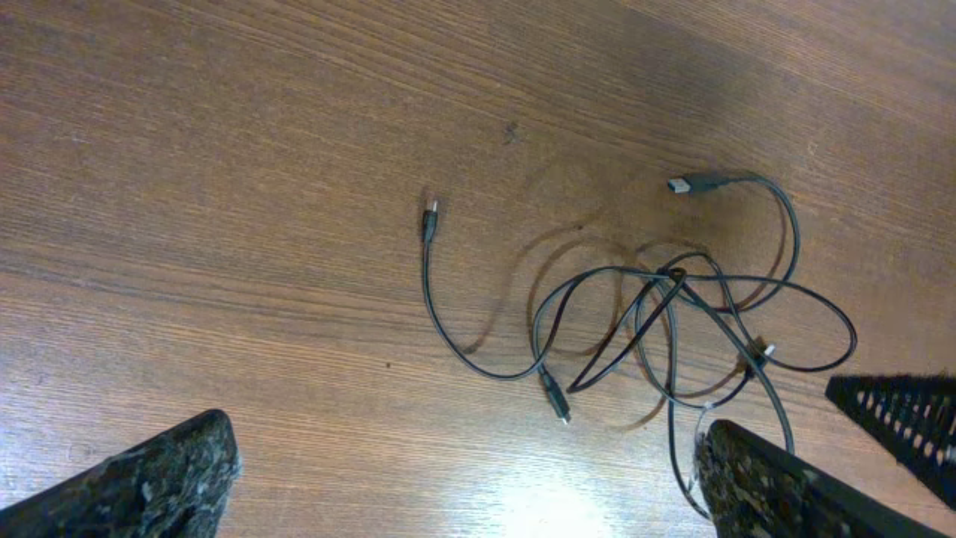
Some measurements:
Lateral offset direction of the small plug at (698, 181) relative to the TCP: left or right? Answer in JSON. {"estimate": "right"}
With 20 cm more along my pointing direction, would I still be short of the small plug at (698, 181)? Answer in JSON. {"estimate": true}
